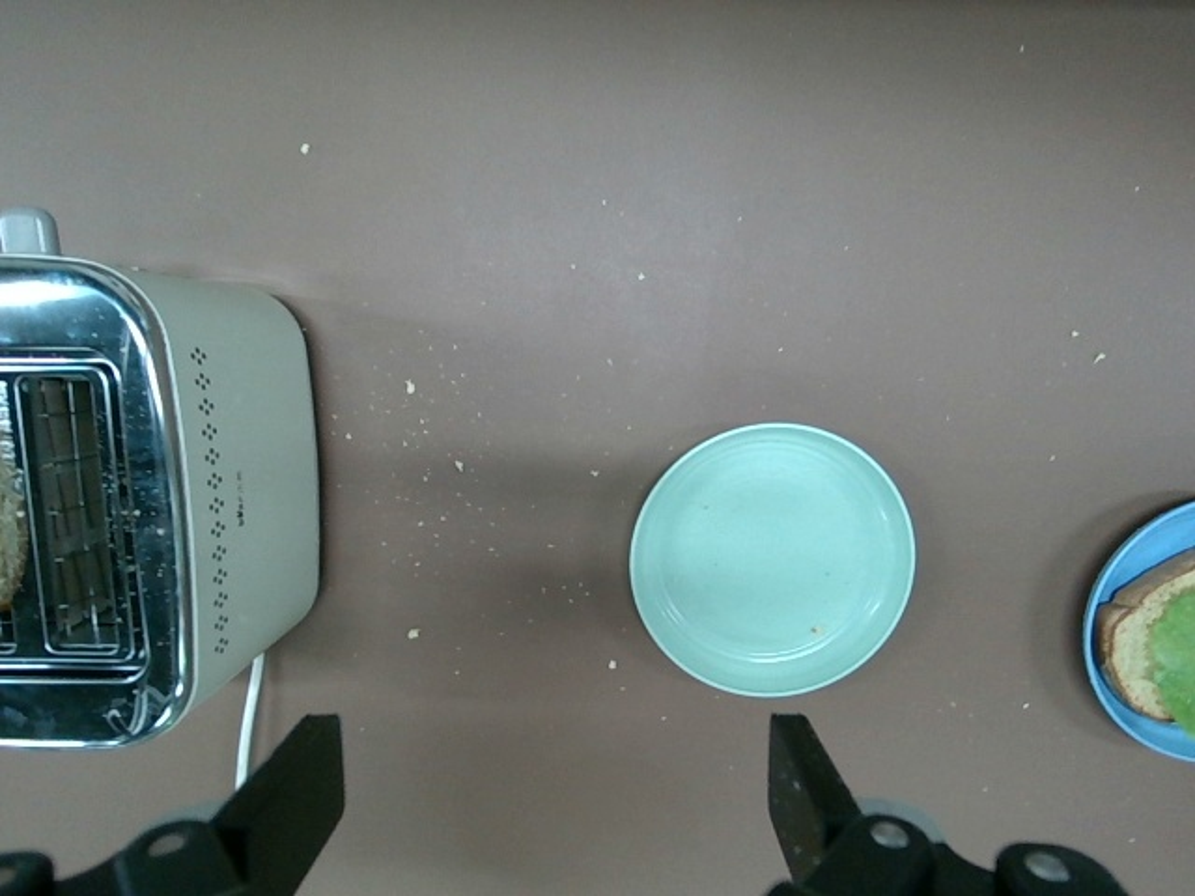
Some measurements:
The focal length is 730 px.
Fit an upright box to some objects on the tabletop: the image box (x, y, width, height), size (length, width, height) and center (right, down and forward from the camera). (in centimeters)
- blue plate: [629, 424, 286, 272]; [19.4, 19.2, 1.8]; [12.3, 8.1, 51.5] cm

